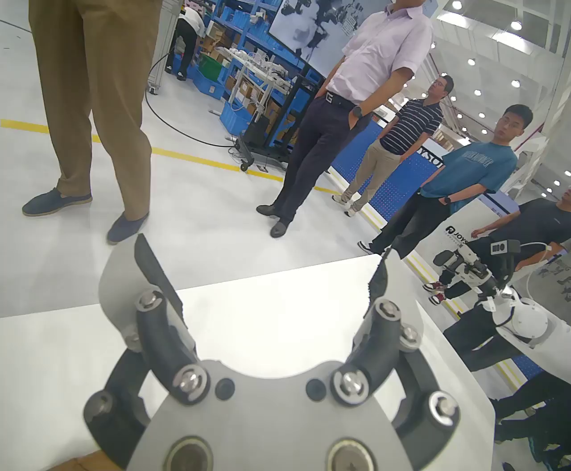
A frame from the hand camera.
**Checking: how far is the spot at (408, 116) from my camera right now? A rough figure will do.**
1.92 metres.

**Calculate the distance from the spot at (328, 310) to the spot at (386, 66). A rough figure will do.**
1.37 metres.

**need distance the spot at (262, 25) to the spot at (499, 210)
A rough figure will do.**
3.89 metres.

**Quick one: depth of the spot at (328, 310)? A rough figure will do.**
0.46 metres.

